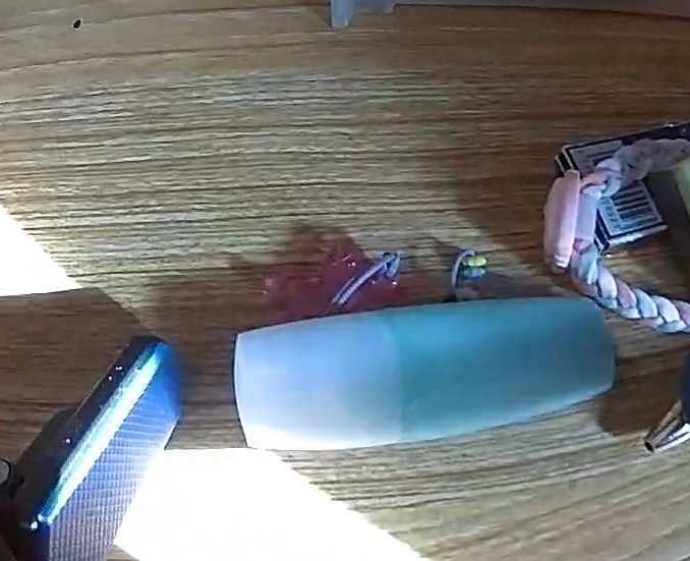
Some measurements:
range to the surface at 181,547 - 111 mm.
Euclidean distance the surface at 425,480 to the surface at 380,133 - 82 mm.
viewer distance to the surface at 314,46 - 163 mm.
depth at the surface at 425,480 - 116 mm.
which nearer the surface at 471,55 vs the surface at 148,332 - The surface at 148,332.
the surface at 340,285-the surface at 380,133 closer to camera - The surface at 340,285.
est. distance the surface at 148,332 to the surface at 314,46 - 89 mm.
